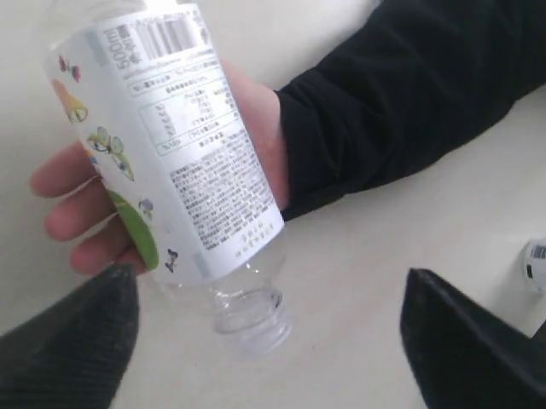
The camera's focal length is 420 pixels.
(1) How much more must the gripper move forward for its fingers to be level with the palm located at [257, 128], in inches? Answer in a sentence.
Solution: Projected onto the approach axis, the distance from the fingertips to the palm located at [257, 128] comes to 4.5 in.
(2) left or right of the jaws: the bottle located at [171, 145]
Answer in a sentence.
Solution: To reach the bottle located at [171, 145], the hand has to go left.
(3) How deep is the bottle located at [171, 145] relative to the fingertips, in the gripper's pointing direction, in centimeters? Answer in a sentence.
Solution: The along-axis distance from the fingertips to the bottle located at [171, 145] works out to 4.4 cm.
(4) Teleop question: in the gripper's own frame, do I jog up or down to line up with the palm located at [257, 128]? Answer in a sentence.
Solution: In the gripper's own frame, the vertical direction toward the palm located at [257, 128] is up.
